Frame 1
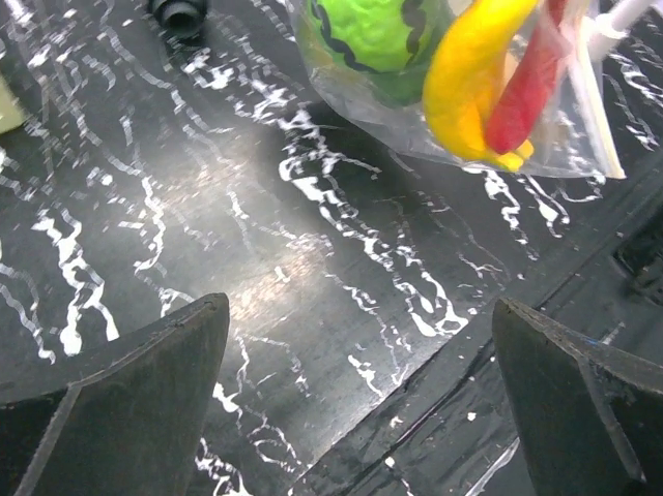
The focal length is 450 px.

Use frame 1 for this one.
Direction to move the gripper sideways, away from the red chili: left.
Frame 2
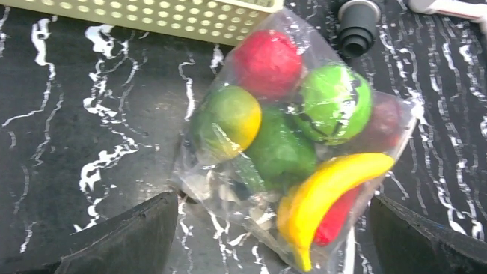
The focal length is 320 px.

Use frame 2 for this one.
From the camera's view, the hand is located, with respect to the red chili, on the left.
